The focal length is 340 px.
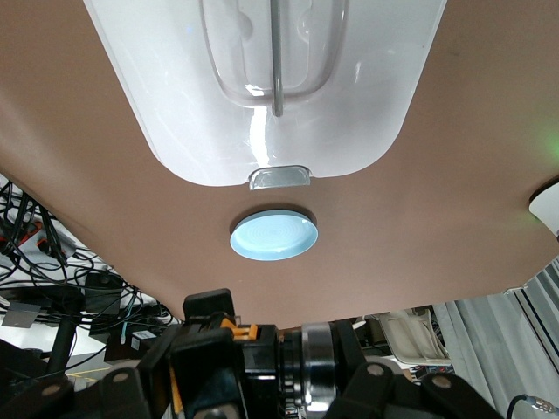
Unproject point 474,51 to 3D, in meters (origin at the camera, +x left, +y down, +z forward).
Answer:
(-0.242, -0.200, 0.418)

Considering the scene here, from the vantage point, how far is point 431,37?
245 millimetres

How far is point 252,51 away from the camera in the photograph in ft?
0.791

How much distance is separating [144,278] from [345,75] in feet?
2.375

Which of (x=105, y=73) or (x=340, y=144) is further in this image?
(x=105, y=73)

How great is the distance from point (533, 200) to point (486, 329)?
1.323 m

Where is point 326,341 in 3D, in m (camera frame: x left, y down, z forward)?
(-0.018, 0.052, 0.135)

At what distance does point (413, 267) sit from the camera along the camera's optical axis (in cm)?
93.0

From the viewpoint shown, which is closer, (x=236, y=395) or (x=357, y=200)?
(x=236, y=395)

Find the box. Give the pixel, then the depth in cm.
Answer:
(263, 106), 27.6 cm

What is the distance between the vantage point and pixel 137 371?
0.112 metres

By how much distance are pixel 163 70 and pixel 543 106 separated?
54.7cm

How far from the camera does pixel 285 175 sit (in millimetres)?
339

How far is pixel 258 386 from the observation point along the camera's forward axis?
12.8 centimetres

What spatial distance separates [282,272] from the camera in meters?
0.868

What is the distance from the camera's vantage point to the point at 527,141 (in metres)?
0.563

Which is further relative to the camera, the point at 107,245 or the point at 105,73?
the point at 107,245

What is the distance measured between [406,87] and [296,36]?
10.4 centimetres
